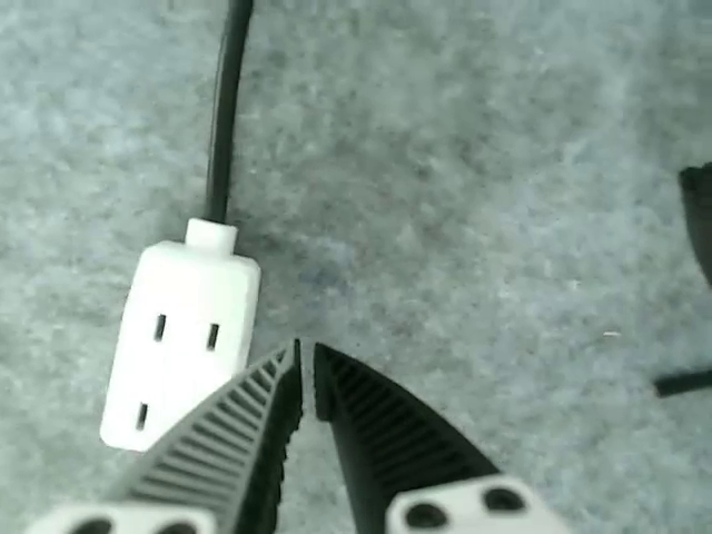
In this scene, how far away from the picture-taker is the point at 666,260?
12.4 cm

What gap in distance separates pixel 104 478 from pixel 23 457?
2.2 cm

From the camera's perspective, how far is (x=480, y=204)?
0.381 feet

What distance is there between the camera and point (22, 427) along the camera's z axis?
0.439 ft

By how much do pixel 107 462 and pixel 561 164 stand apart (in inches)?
5.41

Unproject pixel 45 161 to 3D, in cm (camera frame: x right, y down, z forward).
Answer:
(-6.8, -2.3, 11.6)

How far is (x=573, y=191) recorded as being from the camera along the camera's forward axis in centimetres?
11.6

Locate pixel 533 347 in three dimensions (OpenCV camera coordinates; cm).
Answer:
(4.8, 2.2, 12.9)

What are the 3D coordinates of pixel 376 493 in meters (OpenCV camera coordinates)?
(0.005, 0.036, 0.080)

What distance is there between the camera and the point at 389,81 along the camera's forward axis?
10.8cm

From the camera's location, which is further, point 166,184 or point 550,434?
point 550,434

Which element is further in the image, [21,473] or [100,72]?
[21,473]

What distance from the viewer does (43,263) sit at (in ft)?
0.401

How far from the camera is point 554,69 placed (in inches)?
4.24

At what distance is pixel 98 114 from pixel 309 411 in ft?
0.288

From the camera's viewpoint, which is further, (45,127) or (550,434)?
(550,434)

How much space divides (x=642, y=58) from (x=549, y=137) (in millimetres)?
24

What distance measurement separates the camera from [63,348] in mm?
128

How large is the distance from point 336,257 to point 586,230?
0.059 metres

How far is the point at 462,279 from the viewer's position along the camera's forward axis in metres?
0.122
